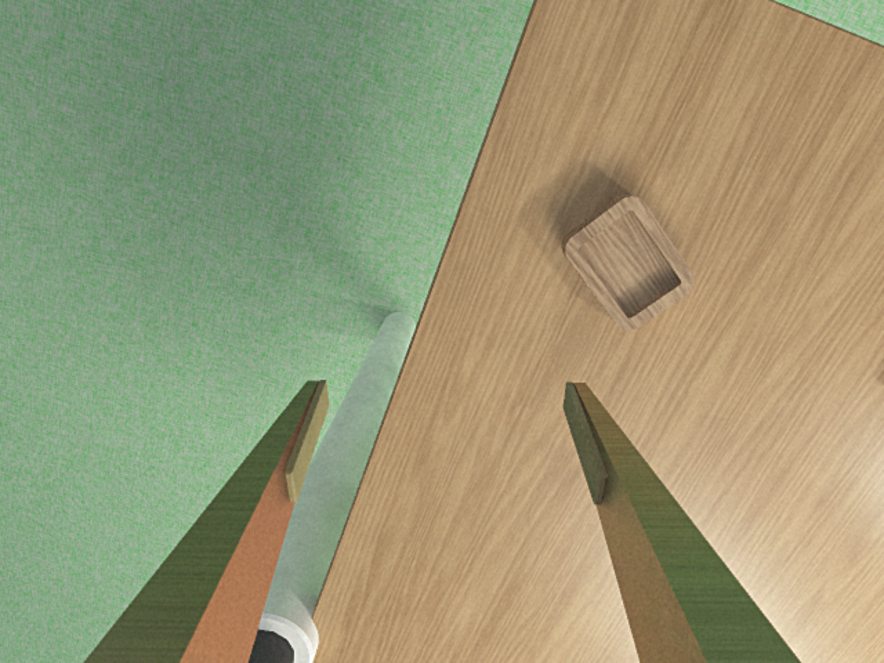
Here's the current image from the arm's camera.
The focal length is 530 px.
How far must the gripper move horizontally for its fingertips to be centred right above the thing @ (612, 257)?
About 11.7 centimetres.

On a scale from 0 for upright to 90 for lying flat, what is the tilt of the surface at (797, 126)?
About 90 deg.

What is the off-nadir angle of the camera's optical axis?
About 19 deg.

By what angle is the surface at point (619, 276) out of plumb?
About 90 deg.

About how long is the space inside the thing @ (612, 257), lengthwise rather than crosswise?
About 6.5 centimetres.

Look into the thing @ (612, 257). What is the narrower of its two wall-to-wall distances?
About 4.4 centimetres.

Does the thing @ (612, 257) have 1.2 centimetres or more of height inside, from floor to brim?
No.

